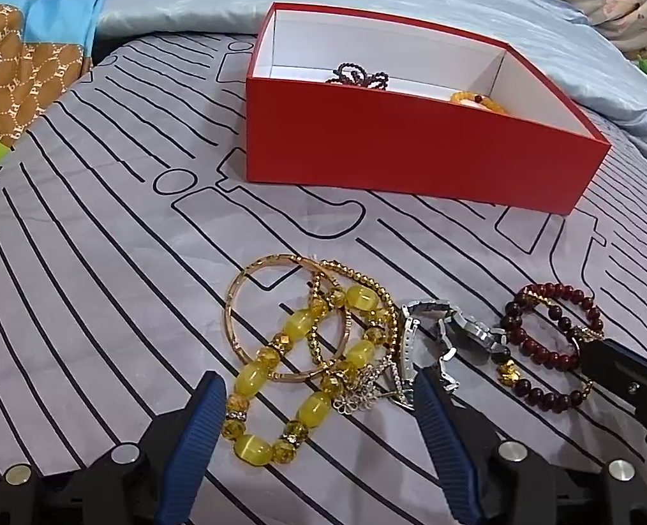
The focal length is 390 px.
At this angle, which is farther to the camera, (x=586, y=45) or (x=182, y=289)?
(x=586, y=45)

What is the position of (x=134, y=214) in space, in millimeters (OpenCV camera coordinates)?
(-102, -26, 195)

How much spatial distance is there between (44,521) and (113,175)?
0.676ft

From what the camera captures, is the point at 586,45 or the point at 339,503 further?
the point at 586,45

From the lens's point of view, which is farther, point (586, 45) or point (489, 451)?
point (586, 45)

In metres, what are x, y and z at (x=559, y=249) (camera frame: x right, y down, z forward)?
(0.154, -0.009, 0.224)

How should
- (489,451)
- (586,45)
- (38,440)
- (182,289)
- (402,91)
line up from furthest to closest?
(586,45)
(402,91)
(182,289)
(38,440)
(489,451)

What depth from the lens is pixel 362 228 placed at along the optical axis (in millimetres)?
209

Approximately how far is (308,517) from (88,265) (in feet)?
0.50

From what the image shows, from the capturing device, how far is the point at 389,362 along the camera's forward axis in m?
0.16

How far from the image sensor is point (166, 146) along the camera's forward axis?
0.24 meters

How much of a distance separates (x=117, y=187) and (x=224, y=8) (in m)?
0.28

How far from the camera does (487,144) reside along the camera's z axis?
0.20 m

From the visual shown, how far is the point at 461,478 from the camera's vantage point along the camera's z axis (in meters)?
0.07

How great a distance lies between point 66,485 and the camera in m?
0.06

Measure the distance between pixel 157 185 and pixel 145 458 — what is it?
0.17 metres

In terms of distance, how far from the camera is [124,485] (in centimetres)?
6.2

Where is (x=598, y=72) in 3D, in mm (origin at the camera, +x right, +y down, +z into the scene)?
(478, -333, 497)

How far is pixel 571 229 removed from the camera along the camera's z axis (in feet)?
0.79

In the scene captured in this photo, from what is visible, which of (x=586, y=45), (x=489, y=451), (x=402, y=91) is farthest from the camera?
(x=586, y=45)

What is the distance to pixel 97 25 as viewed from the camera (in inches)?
13.28

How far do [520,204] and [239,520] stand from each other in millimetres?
243

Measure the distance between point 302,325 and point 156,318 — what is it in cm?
6.5
